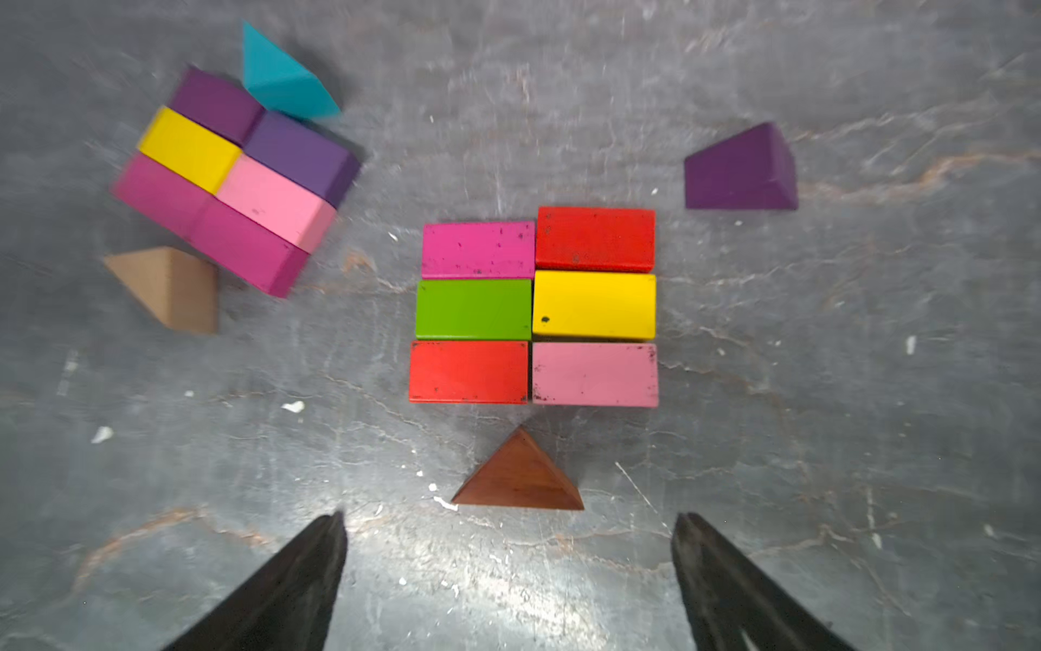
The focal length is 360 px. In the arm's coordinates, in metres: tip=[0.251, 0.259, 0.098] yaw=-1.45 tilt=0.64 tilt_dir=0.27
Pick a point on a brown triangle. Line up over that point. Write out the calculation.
Brown triangle: at (518, 478)
Where the gripper would land: (527, 476)
Offset right in the image ≈ -0.004 m
Offset up in the image ≈ -0.001 m
Image right, in the arm's axes = (cos(yaw), sin(yaw)) = (cos(-1.45), sin(-1.45)) = (0.121, -0.993)
Image up, in the arm's axes = (-sin(yaw), cos(yaw)) = (0.993, 0.121)
Move = offset right × image right + offset up × image up = -0.004 × (0.121, -0.993) + (-0.001) × (0.993, 0.121) = (-0.001, 0.004) m
Goal = tip + move = (0.251, 0.259) + (-0.001, 0.004) = (0.250, 0.263) m
Distance to move = √((-0.001)² + 0.004²) = 0.004 m
Lined up already (within 0.02 m)? 0.004 < 0.02, so yes
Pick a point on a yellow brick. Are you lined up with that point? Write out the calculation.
Yellow brick: at (587, 304)
Where the gripper would land: (527, 476)
Offset right in the image ≈ 0.028 m
Offset up in the image ≈ 0.074 m
Image right, in the arm's axes = (cos(yaw), sin(yaw)) = (cos(-1.45), sin(-1.45)) = (0.121, -0.993)
Image up, in the arm's axes = (-sin(yaw), cos(yaw)) = (0.993, 0.121)
Move = offset right × image right + offset up × image up = 0.028 × (0.121, -0.993) + 0.074 × (0.993, 0.121) = (0.077, -0.019) m
Goal = tip + move = (0.251, 0.259) + (0.077, -0.019) = (0.328, 0.240) m
Distance to move = √(0.077² + (-0.019)²) = 0.079 m
Lined up (within 0.02 m)? 0.079 ≥ 0.02, so no
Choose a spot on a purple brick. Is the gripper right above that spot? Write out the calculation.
Purple brick: at (739, 174)
Where the gripper would land: (527, 476)
Offset right in the image ≈ 0.104 m
Offset up in the image ≈ 0.133 m
Image right, in the arm's axes = (cos(yaw), sin(yaw)) = (cos(-1.45), sin(-1.45)) = (0.121, -0.993)
Image up, in the arm's axes = (-sin(yaw), cos(yaw)) = (0.993, 0.121)
Move = offset right × image right + offset up × image up = 0.104 × (0.121, -0.993) + 0.133 × (0.993, 0.121) = (0.145, -0.087) m
Goal = tip + move = (0.251, 0.259) + (0.145, -0.087) = (0.396, 0.172) m
Distance to move = √(0.145² + (-0.087)²) = 0.169 m
Lined up (within 0.02 m)? 0.169 ≥ 0.02, so no
